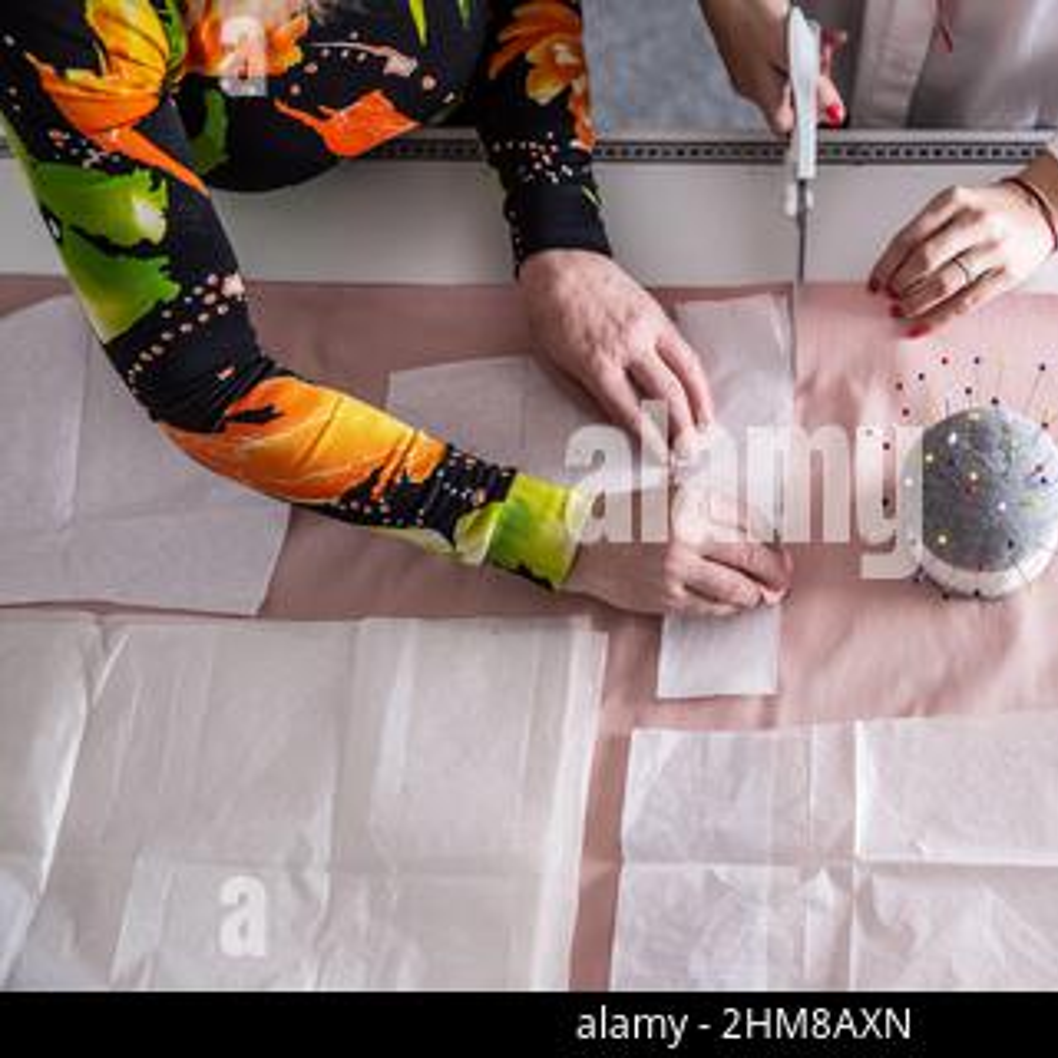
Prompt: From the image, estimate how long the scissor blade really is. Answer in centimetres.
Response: 12.6

